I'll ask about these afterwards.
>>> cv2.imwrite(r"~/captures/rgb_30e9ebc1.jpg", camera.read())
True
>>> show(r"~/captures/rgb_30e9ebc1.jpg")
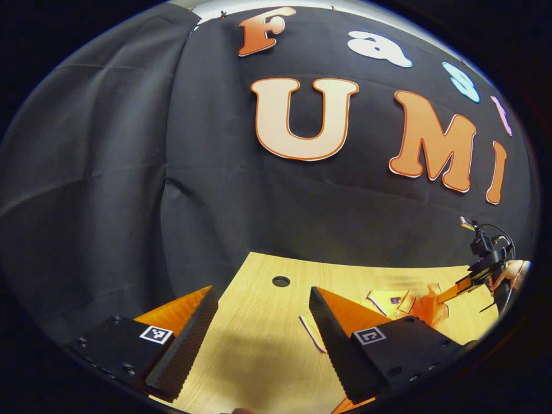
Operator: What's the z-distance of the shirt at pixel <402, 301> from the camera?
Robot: It's about 391 millimetres away.
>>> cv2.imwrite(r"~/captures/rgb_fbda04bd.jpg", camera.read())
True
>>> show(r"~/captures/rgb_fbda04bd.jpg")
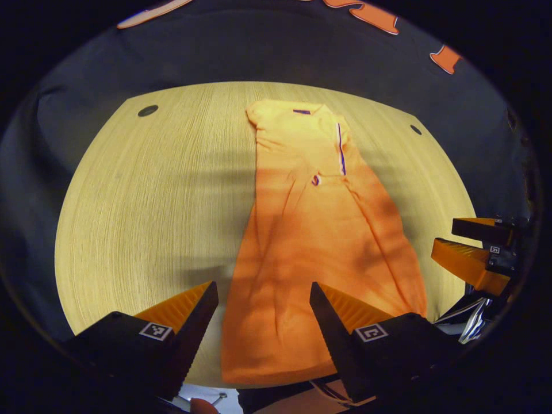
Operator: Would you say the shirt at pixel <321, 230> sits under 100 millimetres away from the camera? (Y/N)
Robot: N
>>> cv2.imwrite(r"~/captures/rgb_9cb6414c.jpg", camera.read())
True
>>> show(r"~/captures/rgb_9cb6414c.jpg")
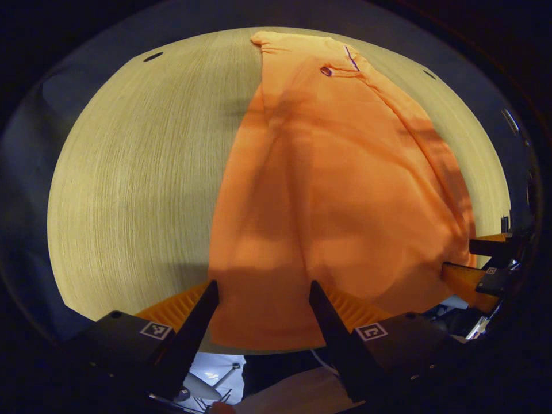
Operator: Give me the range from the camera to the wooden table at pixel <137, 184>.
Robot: The depth is 151 millimetres.
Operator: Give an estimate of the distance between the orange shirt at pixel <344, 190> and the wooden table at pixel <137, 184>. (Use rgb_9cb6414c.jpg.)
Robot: ~205 millimetres
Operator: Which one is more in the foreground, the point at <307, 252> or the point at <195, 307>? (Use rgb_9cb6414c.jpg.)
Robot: Going with the point at <195, 307>.
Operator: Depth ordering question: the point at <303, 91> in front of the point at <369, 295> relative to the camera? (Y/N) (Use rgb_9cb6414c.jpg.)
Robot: N
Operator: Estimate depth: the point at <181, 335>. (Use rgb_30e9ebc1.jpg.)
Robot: About 65 millimetres from the camera.
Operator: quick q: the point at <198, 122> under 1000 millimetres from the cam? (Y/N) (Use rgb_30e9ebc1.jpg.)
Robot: Y
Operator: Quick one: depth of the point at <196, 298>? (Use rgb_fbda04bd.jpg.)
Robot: I'd say 108 millimetres.
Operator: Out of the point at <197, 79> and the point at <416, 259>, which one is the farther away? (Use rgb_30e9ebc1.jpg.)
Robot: Looks like the point at <416, 259>.
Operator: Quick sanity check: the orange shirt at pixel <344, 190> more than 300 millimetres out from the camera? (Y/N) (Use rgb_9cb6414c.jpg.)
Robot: N
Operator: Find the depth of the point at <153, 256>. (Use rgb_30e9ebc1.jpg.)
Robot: Around 488 millimetres.
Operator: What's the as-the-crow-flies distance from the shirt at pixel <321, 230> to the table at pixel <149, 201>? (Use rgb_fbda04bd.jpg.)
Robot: roughly 254 millimetres
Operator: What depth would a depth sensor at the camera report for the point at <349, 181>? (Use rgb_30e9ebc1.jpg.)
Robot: Close to 526 millimetres.
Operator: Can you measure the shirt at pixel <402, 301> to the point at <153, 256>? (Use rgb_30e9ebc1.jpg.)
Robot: Just about 816 millimetres.
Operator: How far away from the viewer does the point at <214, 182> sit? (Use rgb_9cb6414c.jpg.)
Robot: Maybe 156 millimetres.
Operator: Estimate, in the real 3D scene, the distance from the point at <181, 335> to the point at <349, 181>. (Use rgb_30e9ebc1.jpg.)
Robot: My estimate is 561 millimetres.
